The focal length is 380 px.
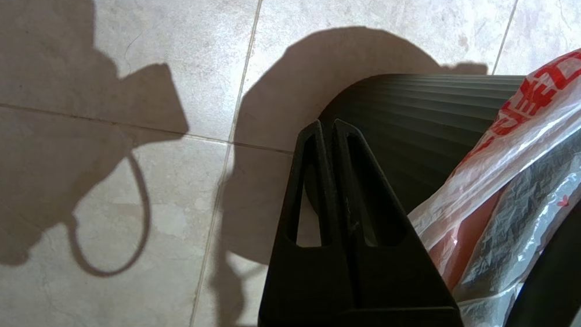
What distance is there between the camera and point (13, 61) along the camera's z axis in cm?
31.6

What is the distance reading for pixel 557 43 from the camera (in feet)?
1.551

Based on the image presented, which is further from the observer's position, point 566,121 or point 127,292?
point 127,292

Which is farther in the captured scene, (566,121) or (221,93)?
(221,93)

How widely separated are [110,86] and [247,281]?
0.249 metres

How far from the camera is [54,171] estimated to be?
345mm

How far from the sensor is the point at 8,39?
0.312 metres

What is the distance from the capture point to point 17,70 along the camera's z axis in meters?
0.319

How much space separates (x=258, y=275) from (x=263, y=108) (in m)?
0.189

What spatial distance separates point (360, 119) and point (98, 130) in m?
0.238

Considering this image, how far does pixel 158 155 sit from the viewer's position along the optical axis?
0.367m

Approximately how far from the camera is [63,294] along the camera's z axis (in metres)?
0.375

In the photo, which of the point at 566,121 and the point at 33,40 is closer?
the point at 566,121

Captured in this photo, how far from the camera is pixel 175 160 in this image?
0.373 meters

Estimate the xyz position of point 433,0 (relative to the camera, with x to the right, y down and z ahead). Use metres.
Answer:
(0.156, -0.179, 0.406)

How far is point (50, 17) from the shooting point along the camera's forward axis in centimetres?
31.8

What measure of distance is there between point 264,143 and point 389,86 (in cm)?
13.8

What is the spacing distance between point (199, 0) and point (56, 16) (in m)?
0.121

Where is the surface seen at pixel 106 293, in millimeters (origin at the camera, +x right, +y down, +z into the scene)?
(-186, 131, 387)

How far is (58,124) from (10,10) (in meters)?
0.099

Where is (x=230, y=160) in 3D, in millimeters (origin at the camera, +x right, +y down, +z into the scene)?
(-62, -4, 389)
